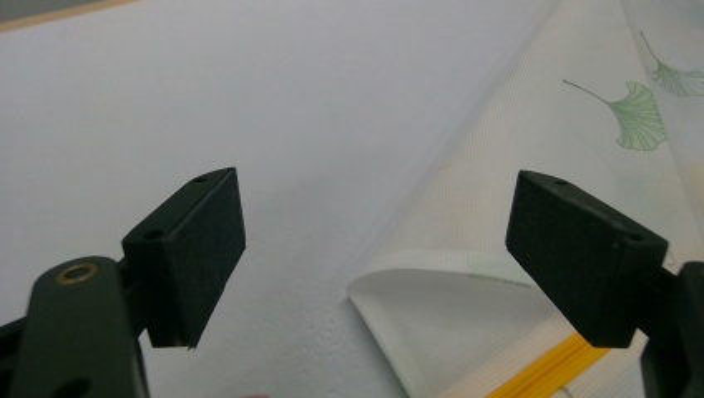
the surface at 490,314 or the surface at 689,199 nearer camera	surface at 490,314
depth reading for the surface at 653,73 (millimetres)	258
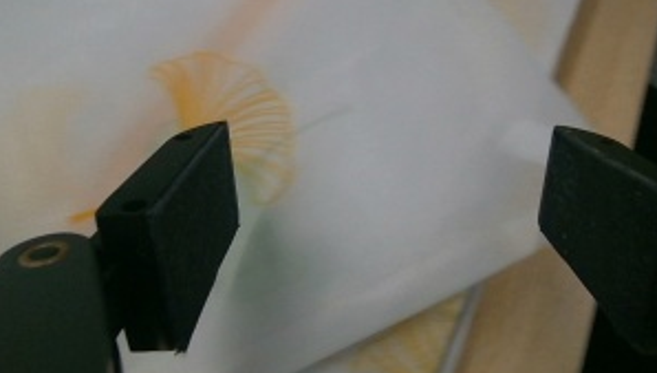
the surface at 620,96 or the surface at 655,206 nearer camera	surface at 655,206
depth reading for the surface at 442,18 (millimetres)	151
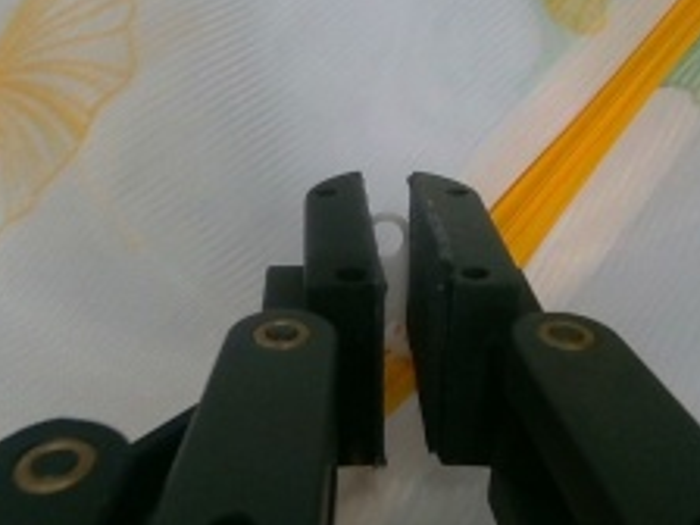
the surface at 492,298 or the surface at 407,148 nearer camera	surface at 492,298
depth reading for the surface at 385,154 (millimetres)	137
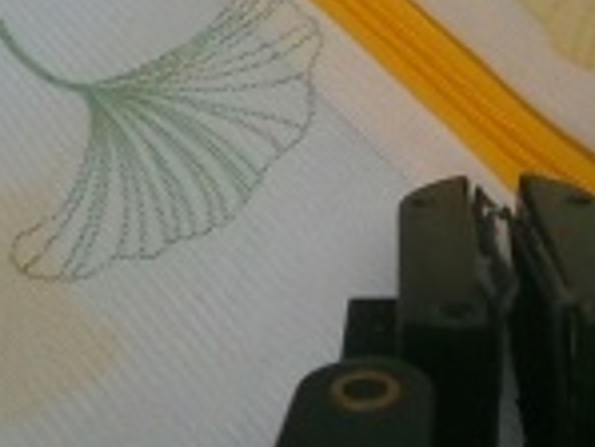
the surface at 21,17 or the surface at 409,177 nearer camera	surface at 409,177
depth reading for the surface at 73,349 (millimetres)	113
